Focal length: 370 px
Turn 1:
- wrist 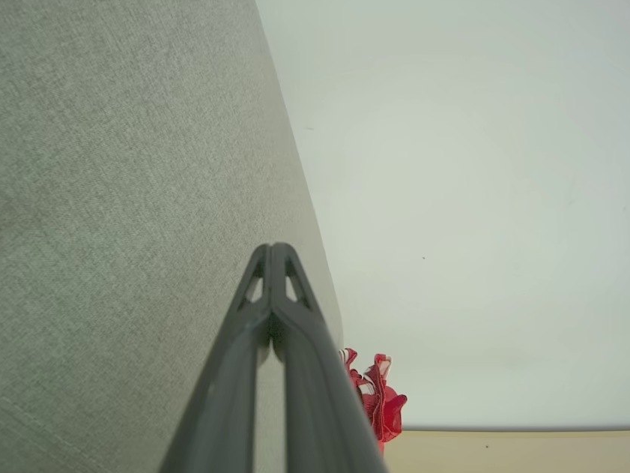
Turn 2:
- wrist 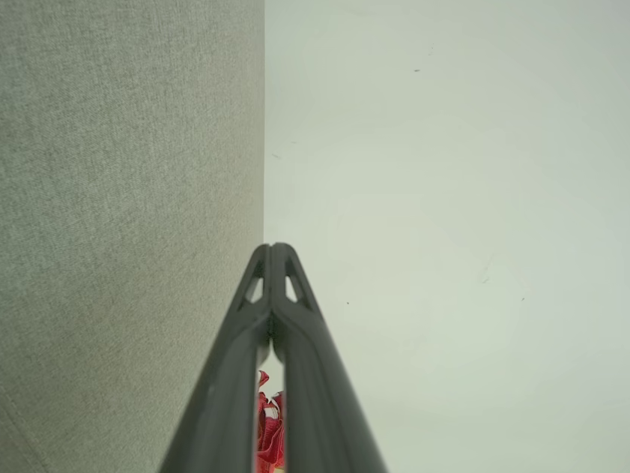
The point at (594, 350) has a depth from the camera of 62.7 cm.
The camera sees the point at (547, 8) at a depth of 42.1 cm.
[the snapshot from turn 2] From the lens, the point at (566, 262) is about 56.4 cm away.
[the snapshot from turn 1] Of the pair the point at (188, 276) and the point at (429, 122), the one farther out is the point at (429, 122).
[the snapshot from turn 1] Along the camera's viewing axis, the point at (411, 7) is 54.0 cm out.
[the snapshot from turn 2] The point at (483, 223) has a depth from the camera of 54.5 cm.
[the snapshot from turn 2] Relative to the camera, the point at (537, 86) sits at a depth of 46.0 cm.
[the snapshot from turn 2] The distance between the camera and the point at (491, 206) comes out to 53.0 cm.
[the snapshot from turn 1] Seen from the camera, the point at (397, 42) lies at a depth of 56.6 cm.
